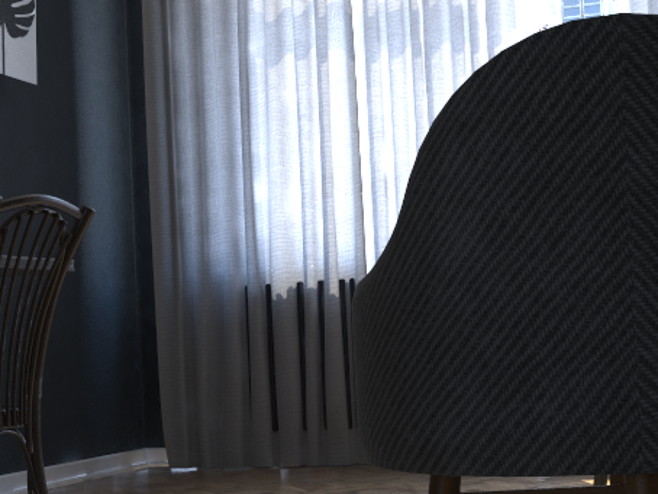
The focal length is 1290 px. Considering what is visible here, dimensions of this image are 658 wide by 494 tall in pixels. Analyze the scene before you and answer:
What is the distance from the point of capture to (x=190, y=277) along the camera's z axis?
545 centimetres

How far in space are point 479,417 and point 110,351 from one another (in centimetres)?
430

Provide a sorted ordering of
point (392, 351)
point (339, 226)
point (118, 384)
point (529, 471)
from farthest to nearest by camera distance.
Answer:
1. point (118, 384)
2. point (339, 226)
3. point (392, 351)
4. point (529, 471)

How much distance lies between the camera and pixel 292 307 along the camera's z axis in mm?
5222

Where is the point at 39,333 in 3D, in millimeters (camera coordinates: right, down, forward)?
(-584, 178, 2700)

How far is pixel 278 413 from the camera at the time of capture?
17.1 feet

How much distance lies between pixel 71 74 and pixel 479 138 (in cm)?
429

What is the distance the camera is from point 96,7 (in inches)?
220

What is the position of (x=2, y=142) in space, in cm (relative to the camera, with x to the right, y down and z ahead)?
(-120, -38, 494)

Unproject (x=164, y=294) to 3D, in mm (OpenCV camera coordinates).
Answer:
(-675, 200, 5443)

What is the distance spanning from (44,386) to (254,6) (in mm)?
1741

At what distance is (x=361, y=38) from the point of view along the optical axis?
5135 millimetres

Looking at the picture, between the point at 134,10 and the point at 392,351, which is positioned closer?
the point at 392,351

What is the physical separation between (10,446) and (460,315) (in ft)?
12.5

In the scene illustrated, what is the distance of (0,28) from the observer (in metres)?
4.81

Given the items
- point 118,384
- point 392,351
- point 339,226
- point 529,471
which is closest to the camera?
point 529,471

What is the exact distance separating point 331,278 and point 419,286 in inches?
147

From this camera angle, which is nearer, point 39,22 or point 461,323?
point 461,323

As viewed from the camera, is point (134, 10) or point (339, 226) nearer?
point (339, 226)

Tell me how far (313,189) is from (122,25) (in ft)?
4.03

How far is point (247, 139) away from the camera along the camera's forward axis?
17.4 feet

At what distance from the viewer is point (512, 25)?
491 centimetres

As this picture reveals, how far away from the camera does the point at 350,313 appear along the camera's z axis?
5.14 metres
